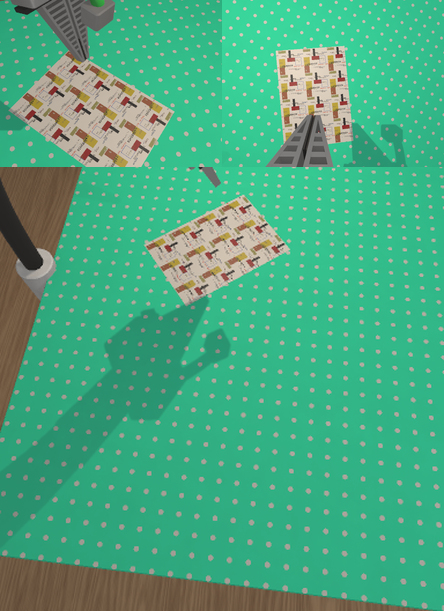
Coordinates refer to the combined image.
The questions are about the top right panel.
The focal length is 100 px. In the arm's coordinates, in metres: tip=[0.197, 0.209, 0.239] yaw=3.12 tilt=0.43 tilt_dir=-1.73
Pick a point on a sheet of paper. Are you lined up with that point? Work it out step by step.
Sheet of paper: pixel (315, 90)
Spot straight below the gripper: (322, 97)
Gap right in the image ~ -0.021 m
Gap up in the image ~ 0.020 m
Image right, in the arm's axes = (cos(yaw), sin(yaw)) = (cos(3.12), sin(3.12)) = (-1.000, 0.022)
Image up, in the arm's axes = (-sin(yaw), cos(yaw)) = (-0.022, -1.000)
Move = gap right * image right + gap up * image up = -0.021 * (-1.000, 0.022) + 0.020 * (-0.022, -1.000) = (0.021, -0.020) m
New position = tip + move = (0.197, 0.209) + (0.021, -0.020) = (0.218, 0.189) m
Length of the move = sqrt(0.021**2 + (-0.020)**2) = 0.029 m
Lined up (within 0.02 m)? 0.029 >= 0.02, so no
